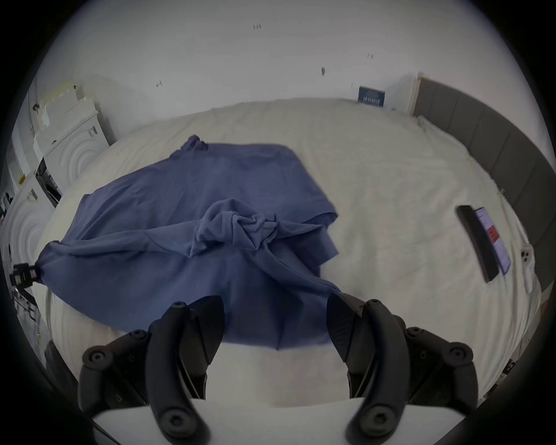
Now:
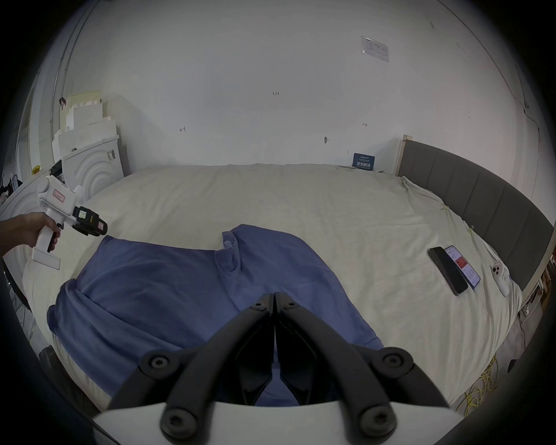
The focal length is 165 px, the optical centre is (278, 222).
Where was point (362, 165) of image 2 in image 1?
[370, 100]
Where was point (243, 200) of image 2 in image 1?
[207, 139]
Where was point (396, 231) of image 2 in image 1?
[413, 173]
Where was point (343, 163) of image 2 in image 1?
[346, 97]
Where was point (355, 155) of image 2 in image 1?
[361, 88]
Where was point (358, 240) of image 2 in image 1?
[354, 180]
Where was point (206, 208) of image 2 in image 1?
[163, 157]
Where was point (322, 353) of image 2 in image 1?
on the gripper
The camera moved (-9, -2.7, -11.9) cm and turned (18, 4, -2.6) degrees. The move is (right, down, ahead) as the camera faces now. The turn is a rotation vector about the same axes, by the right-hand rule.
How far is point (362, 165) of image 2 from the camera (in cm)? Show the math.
Same point in image 1: (370, 100)
Lens distortion: too large to triangulate
Depth ≈ 105.7 cm
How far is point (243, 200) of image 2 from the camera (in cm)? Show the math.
Same point in image 1: (207, 139)
Lens distortion: too large to triangulate
Depth ≈ 51.8 cm
